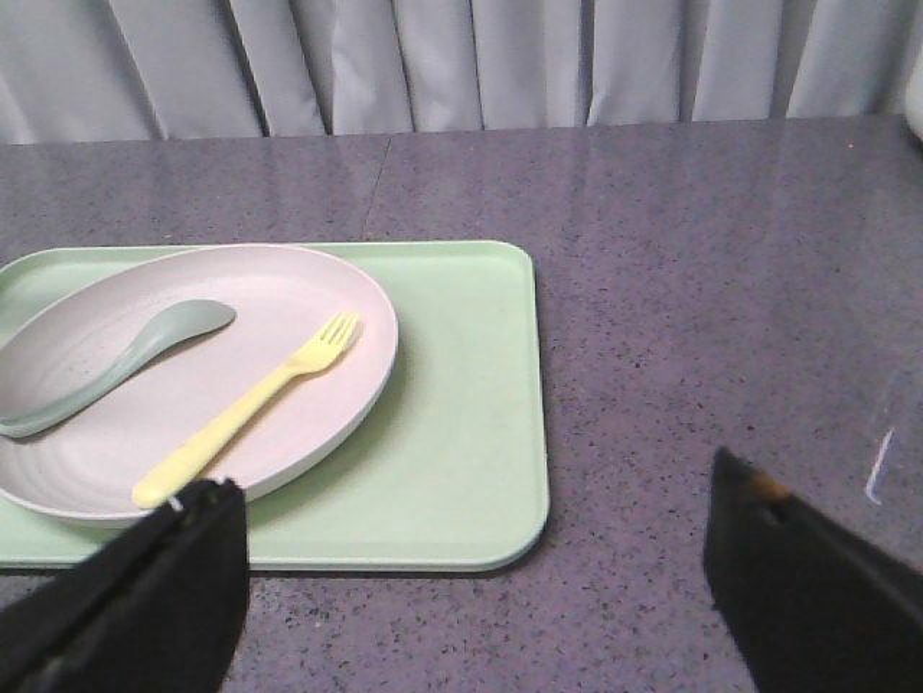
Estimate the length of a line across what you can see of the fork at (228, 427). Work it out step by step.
True size: about 16.3 cm
Edge pixels: (138, 504), (358, 318)
Size in pixels = sqrt((358 - 138)^2 + (504 - 318)^2) = 288 px
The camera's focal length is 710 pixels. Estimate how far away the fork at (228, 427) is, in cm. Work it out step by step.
Distance = focal length * true size / size in pixels = 710 * 16.3 / 288 = 40.2 cm
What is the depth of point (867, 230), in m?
0.516
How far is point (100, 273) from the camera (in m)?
0.508
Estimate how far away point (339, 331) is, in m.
0.443
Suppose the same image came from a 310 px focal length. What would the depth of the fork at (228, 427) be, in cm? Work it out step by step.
Distance = focal length * true size / size in pixels = 310 * 16.3 / 288 = 17.5 cm
